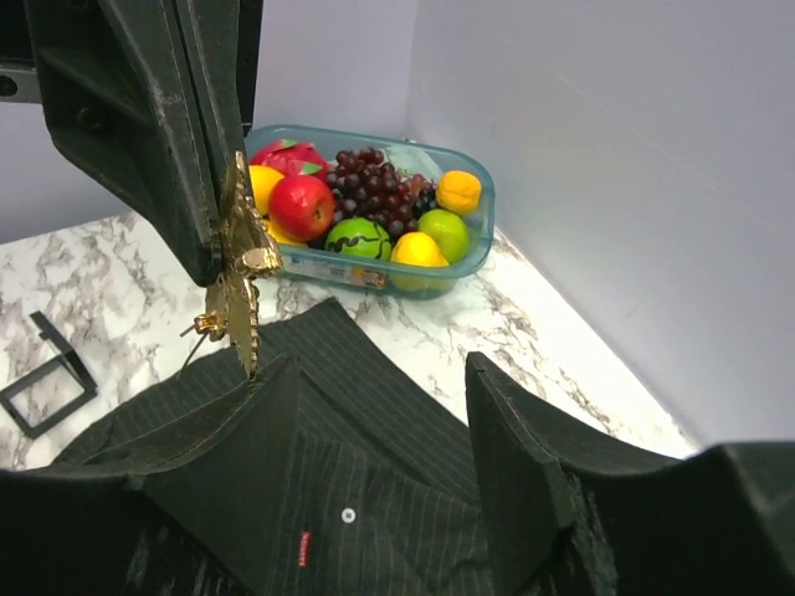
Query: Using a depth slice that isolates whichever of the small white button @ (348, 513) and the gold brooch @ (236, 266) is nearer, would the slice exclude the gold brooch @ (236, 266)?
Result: no
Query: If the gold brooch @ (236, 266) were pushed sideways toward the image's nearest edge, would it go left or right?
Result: left
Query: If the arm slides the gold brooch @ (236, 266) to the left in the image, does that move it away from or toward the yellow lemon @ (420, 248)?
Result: away from
